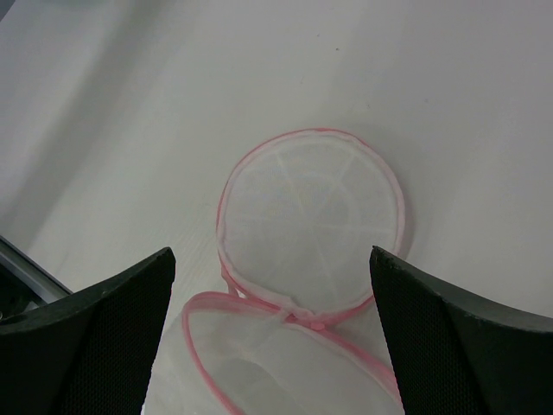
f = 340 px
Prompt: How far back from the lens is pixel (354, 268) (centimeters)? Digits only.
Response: 27.5

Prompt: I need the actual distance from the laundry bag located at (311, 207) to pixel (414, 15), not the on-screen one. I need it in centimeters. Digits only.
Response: 21.8

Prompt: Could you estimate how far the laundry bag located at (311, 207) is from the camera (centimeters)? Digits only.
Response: 30.0

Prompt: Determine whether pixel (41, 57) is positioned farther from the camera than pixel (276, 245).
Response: Yes

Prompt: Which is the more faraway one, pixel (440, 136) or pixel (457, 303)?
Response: pixel (440, 136)

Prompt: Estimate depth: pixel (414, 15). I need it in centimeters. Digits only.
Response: 32.8

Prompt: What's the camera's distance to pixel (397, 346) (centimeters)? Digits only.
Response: 11.7

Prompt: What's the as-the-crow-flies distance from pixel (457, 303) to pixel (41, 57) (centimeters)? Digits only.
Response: 59.1

